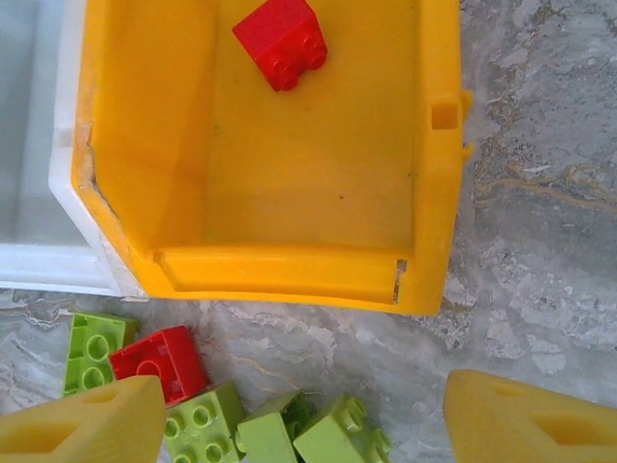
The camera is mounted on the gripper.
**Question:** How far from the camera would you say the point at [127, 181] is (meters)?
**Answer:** About 0.150 m from the camera.

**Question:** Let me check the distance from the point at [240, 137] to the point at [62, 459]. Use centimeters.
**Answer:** ~16.7 cm

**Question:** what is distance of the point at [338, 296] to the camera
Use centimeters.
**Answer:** It's about 15.5 cm away.

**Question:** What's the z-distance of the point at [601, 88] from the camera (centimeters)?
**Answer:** Estimated at 17.3 cm.

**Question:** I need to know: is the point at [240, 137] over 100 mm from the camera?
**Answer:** yes

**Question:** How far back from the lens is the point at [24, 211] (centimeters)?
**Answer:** 22.7 cm, roughly.

